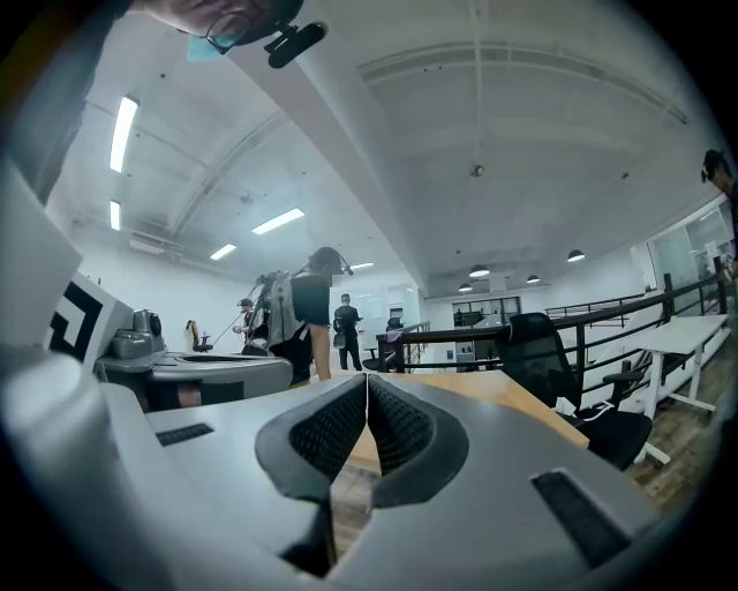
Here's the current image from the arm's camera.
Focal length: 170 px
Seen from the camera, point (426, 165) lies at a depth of 2.4 m.
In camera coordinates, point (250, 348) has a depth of 0.9 m.
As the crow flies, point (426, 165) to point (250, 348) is 3.2 m.
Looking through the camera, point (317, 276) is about 1.0 m away.
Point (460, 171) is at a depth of 2.4 m.
